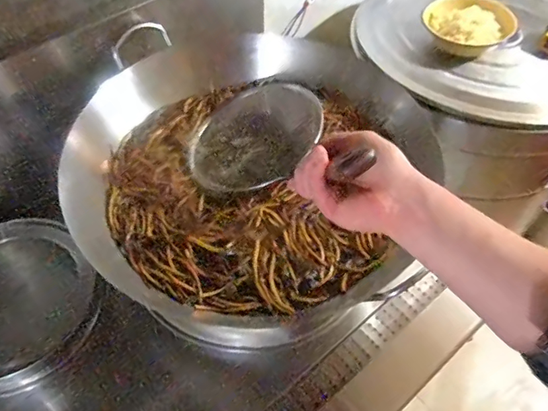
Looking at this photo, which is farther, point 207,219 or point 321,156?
point 207,219

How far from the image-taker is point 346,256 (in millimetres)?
661

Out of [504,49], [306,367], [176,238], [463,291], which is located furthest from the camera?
[504,49]

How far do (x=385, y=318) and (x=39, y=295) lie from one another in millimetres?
617

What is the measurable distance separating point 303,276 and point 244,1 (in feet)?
1.970

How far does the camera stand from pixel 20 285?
80.5 centimetres

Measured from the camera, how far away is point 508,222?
3.535 ft

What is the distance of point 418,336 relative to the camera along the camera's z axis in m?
0.753

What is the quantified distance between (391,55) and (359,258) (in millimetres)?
526

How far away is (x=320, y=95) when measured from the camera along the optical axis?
812 mm

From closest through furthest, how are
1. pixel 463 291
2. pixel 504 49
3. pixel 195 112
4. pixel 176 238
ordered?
pixel 463 291, pixel 176 238, pixel 195 112, pixel 504 49

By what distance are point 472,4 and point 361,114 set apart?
16.48 inches

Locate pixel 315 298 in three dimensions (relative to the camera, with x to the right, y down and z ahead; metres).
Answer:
(0.058, 0.130, 0.634)

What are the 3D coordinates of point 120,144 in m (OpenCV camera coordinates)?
(-0.271, -0.108, 0.784)

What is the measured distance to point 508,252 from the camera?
1.200ft

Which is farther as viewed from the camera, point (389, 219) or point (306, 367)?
point (306, 367)

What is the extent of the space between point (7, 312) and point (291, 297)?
0.519 metres

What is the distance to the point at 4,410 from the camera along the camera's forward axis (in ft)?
2.339

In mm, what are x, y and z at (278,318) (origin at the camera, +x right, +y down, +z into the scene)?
(6, 154, 613)

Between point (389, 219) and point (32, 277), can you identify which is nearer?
point (389, 219)

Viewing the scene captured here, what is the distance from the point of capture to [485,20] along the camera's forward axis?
3.177 ft

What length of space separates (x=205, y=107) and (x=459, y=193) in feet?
2.024

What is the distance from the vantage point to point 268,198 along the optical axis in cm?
71.9
